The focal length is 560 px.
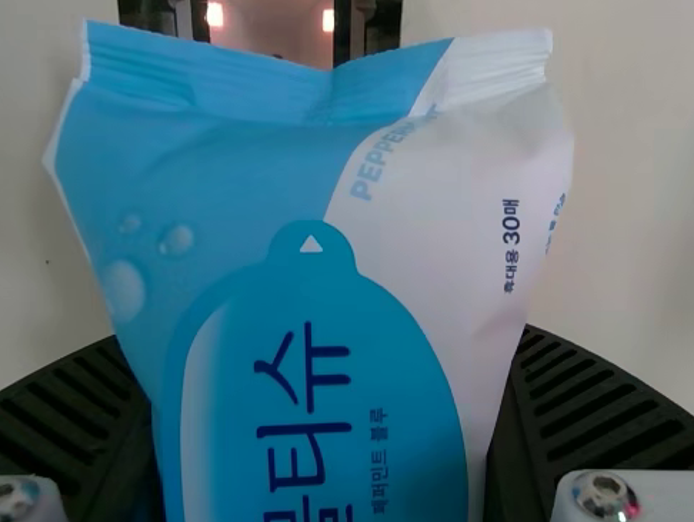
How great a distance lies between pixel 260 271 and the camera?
81 millimetres

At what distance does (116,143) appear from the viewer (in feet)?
0.286

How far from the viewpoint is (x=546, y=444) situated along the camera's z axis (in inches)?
3.17

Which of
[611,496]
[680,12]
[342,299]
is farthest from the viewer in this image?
[680,12]

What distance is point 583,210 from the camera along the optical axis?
0.472ft

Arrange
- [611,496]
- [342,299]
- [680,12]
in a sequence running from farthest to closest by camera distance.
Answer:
[680,12]
[342,299]
[611,496]

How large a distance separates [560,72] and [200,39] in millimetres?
82

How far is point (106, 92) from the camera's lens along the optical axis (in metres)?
0.092

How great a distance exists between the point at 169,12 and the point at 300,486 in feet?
0.324

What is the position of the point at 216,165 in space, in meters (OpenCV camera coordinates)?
(-0.019, -0.014, 0.083)

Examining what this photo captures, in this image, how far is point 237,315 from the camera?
0.081 m

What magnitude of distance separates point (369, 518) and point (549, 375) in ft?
0.128

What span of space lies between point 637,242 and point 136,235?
12.9cm

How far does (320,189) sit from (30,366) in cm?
11.2

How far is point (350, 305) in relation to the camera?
82 millimetres

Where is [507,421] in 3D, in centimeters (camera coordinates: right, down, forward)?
(2.6, 2.6, 8.8)

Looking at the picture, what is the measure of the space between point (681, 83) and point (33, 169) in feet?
0.509

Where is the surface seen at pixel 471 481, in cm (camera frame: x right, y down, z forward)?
(2.0, 3.5, 8.6)

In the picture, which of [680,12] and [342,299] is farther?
[680,12]

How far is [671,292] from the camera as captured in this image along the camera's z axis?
15.5 centimetres

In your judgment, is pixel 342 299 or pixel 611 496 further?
pixel 342 299

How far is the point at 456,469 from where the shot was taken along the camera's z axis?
0.086 m

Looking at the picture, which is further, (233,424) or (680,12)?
(680,12)
